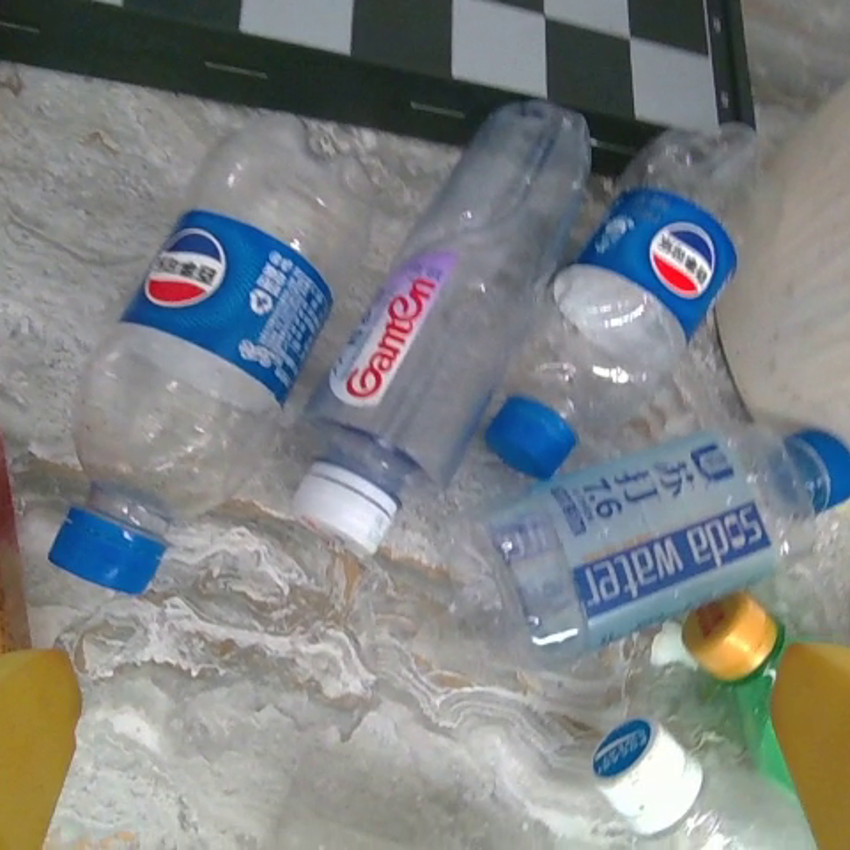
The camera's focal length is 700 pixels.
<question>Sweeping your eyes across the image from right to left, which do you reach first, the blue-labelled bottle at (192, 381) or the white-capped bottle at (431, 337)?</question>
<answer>The white-capped bottle</answer>
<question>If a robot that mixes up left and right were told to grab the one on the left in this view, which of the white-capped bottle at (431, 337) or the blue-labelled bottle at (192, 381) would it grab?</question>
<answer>The white-capped bottle</answer>
